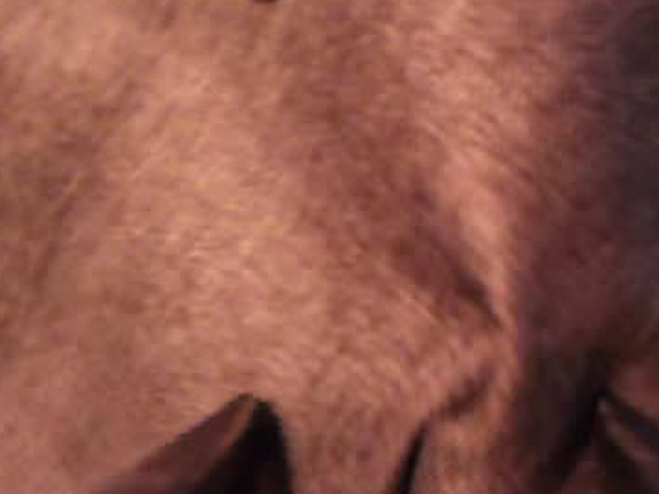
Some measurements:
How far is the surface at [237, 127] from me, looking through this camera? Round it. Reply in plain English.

Estimated at 0.14 meters.

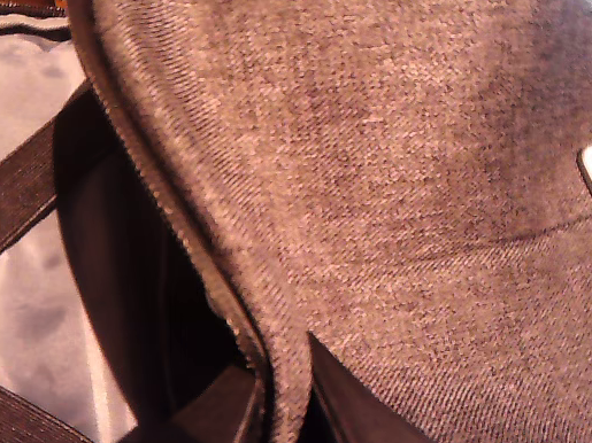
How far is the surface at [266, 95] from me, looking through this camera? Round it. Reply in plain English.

Estimated at 0.15 meters.

